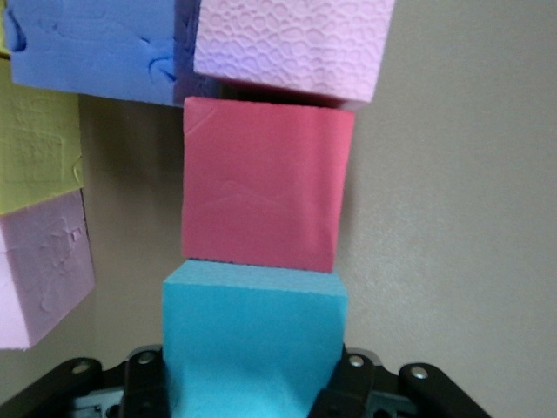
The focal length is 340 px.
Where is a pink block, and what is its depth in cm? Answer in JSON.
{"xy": [265, 165], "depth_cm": 11.5}
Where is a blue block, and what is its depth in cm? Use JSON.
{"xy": [254, 334], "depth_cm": 10.5}
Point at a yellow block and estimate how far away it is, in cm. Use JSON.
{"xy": [39, 119], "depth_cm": 14.7}
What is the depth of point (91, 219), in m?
0.193
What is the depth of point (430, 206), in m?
0.175
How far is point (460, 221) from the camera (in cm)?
17.6
